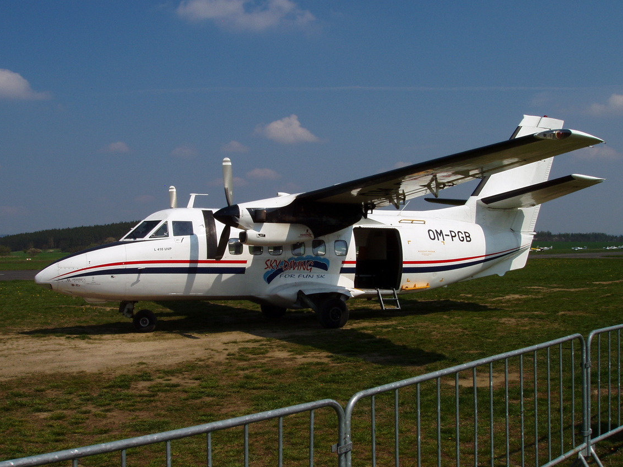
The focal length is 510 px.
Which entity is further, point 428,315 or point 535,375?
point 428,315

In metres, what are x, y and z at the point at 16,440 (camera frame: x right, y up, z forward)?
(-3.02, -2.12, 5.13)

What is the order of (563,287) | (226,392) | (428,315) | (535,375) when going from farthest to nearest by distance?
1. (563,287)
2. (428,315)
3. (226,392)
4. (535,375)

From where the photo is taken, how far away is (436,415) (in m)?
5.88

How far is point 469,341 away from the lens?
33.6ft

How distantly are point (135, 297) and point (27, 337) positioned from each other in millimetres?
2464

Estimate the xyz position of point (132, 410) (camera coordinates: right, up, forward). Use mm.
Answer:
(-2181, -2164, 6134)

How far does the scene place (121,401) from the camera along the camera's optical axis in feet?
21.4

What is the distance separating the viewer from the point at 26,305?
17171 millimetres

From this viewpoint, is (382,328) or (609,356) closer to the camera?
(609,356)

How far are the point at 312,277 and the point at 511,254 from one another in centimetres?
694

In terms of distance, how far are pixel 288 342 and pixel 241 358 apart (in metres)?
1.70

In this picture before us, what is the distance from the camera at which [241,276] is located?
489 inches

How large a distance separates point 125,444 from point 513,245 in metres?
15.4

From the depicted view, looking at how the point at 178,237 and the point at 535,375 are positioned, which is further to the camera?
the point at 178,237

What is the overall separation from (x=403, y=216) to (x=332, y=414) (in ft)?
31.0

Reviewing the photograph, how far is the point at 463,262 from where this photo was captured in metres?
15.0

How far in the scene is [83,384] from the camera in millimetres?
7379

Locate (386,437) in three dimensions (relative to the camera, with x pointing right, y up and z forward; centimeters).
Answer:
(76, -208, 515)

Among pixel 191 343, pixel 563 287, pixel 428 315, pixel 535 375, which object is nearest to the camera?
pixel 535 375

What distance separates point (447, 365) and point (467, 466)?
3618 mm

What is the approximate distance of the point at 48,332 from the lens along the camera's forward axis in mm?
12004

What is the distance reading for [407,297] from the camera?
19529 millimetres
